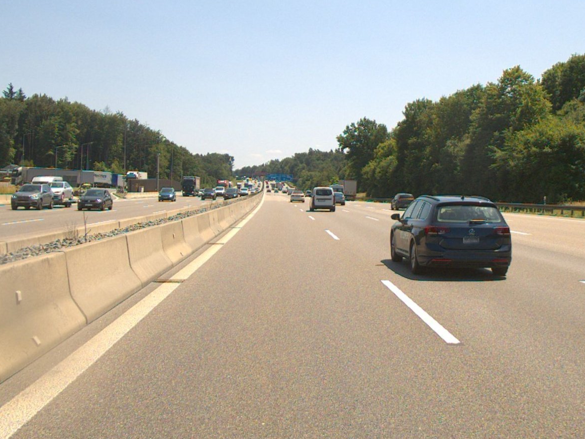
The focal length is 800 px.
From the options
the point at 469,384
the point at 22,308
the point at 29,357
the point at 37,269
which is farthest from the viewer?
the point at 37,269

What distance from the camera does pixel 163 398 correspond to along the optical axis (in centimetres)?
609

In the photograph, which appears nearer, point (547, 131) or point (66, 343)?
point (66, 343)

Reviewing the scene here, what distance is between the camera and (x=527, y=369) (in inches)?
281

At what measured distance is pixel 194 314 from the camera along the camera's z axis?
10198mm

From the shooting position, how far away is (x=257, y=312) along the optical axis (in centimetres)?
1036

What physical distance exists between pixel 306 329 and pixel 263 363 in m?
1.84

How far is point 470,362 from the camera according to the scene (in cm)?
735

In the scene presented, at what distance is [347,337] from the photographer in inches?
339

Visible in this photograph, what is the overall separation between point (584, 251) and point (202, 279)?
11622mm

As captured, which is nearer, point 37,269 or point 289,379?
point 289,379

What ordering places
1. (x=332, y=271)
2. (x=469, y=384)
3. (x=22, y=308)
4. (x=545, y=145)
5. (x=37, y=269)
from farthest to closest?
(x=545, y=145) → (x=332, y=271) → (x=37, y=269) → (x=22, y=308) → (x=469, y=384)

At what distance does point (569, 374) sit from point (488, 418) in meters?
1.58

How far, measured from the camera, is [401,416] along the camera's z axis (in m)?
5.59

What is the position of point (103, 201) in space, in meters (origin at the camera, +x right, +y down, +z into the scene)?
(-13.35, -1.24, 57.15)

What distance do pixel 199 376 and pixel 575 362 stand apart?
11.4 feet

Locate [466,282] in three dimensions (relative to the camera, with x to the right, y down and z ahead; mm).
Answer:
(3017, 1036, 13933)

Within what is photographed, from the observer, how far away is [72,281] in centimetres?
929

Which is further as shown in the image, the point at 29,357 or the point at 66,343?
the point at 66,343

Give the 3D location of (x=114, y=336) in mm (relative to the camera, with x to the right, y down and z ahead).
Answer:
(-1888, 1183, 8629)

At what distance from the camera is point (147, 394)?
6122mm

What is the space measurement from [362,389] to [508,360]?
1.86m

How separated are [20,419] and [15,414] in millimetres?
168
